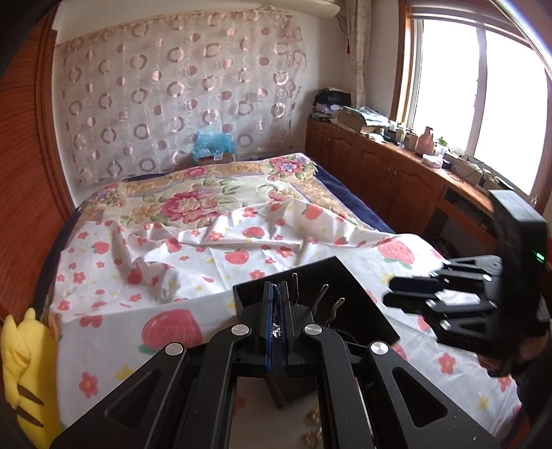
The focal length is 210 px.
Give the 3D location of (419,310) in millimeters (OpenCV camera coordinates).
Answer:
(122, 64, 142)

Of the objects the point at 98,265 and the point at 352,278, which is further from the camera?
the point at 98,265

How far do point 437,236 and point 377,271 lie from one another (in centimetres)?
147.5

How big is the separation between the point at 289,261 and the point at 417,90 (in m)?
1.914

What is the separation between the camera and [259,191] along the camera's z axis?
40.93 inches

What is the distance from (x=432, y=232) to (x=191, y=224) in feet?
4.942

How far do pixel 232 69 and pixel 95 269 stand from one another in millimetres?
1764

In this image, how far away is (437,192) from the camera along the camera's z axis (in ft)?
3.201

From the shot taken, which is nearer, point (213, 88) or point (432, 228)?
point (432, 228)

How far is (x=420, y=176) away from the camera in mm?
1063

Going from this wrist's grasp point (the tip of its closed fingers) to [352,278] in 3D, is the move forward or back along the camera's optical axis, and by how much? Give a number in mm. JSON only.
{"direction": "forward", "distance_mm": 92}

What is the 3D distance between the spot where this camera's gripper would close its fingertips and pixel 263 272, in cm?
50.5

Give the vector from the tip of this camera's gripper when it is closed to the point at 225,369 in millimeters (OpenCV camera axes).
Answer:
(-17, 11, -70)

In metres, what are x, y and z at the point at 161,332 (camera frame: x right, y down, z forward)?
(-0.135, 0.115, 0.206)

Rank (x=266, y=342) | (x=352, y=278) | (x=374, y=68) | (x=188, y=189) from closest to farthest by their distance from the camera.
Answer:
1. (x=266, y=342)
2. (x=352, y=278)
3. (x=188, y=189)
4. (x=374, y=68)

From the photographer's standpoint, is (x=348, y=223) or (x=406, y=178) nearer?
(x=348, y=223)

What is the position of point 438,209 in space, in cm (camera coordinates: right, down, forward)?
(103.5, -16.0, 105.5)

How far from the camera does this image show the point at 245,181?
111.5cm

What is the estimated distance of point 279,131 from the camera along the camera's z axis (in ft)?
6.210

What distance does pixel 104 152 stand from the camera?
129.3cm

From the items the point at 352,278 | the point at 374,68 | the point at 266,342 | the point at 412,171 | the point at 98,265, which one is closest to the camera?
the point at 266,342

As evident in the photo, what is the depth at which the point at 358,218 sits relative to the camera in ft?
3.026

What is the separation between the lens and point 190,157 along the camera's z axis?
1731 mm

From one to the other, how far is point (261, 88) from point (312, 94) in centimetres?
54.7

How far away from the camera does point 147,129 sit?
138.7cm

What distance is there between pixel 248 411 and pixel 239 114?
1995mm

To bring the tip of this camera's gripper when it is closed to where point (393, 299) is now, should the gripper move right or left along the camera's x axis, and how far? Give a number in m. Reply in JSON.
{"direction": "right", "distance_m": 0.107}
